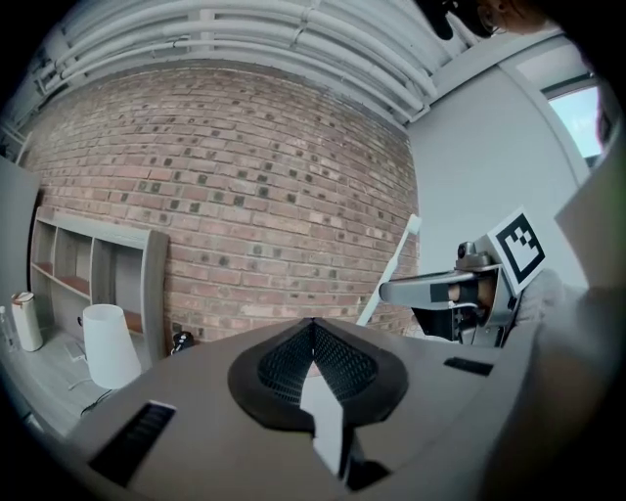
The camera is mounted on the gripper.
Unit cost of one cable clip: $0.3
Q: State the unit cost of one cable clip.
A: One cable clip costs $0.3.
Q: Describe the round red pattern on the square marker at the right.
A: The pattern on the square marker isn't round or red; it is a blocky black-and-white design.
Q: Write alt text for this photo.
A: A fisheye view from a gripper shows a brick wall, white ceiling pipes and a wooden shelf unit in a room.
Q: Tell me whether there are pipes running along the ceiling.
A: Yes, several pipes run along the ceiling.
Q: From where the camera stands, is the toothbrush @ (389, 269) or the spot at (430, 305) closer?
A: The spot at (430, 305), it seems.
